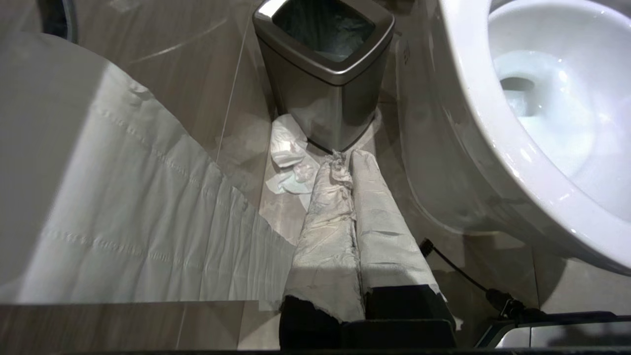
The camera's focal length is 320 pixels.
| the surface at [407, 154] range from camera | 75 centimeters |
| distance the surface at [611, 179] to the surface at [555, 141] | 9 centimeters |
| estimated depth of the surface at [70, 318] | 23 centimeters |
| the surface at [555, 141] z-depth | 50 centimeters |
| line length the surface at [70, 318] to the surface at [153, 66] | 23 centimeters |
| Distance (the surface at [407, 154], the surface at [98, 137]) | 69 centimeters |
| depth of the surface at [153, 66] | 31 centimeters |
